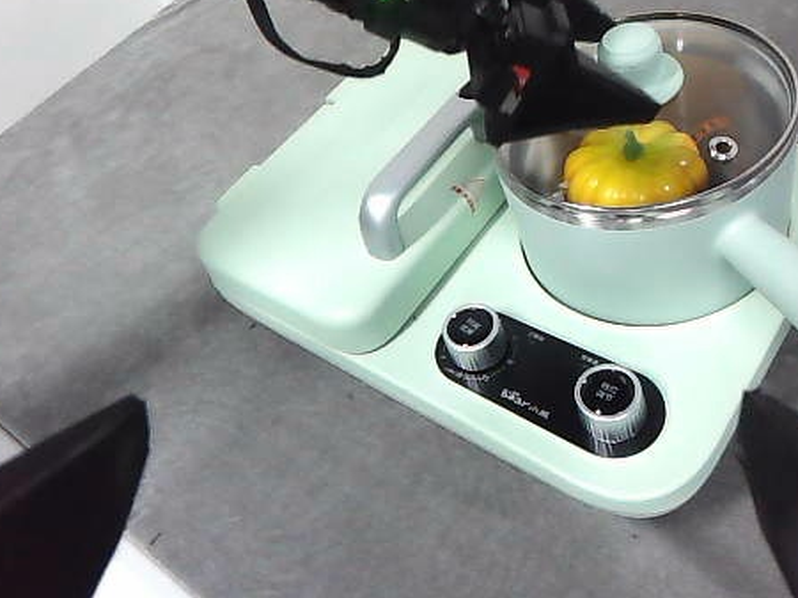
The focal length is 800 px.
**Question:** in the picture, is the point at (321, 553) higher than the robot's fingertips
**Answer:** no

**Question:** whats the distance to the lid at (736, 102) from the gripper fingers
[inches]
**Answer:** 13.9 inches

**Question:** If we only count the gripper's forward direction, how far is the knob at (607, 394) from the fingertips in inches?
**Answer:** 9.1 inches

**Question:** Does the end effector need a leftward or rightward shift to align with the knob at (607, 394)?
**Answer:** right

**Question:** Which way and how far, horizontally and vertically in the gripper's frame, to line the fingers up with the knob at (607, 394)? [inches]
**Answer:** right: 3.2 inches and down: 5.8 inches

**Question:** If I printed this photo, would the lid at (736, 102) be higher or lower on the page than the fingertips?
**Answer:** higher

